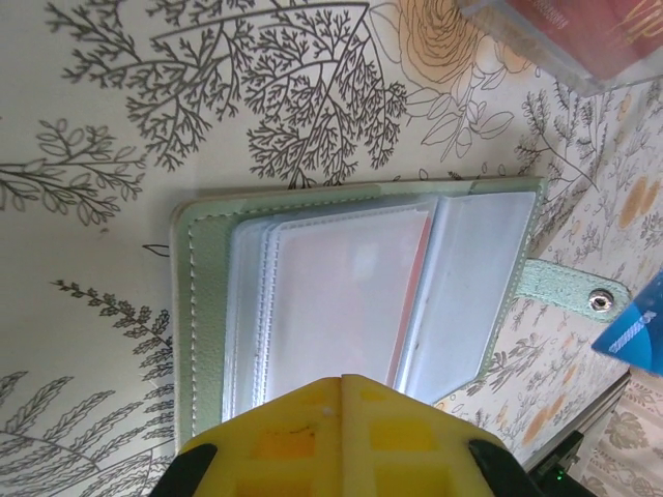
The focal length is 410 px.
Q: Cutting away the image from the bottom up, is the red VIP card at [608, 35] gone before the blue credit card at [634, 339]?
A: no
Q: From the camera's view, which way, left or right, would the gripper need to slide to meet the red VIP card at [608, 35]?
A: right
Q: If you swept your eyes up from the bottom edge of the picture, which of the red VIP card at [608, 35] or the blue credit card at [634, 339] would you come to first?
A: the blue credit card
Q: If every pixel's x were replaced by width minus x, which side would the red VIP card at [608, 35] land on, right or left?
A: left
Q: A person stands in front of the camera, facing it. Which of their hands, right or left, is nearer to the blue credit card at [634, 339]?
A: left
